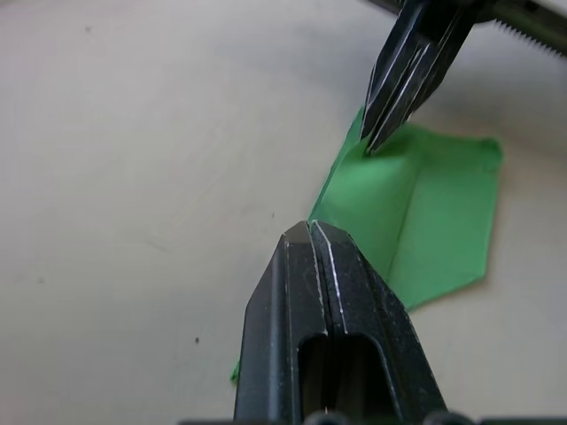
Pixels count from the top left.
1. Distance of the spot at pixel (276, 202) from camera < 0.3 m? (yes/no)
Yes.
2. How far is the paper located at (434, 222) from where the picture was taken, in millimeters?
140 mm.
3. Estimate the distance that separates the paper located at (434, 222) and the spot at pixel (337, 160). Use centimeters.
4.7 cm.
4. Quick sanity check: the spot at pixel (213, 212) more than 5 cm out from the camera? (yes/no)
Yes.
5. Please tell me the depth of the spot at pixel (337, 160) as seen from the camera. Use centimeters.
15.2 cm.
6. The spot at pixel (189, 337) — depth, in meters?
0.107 m.
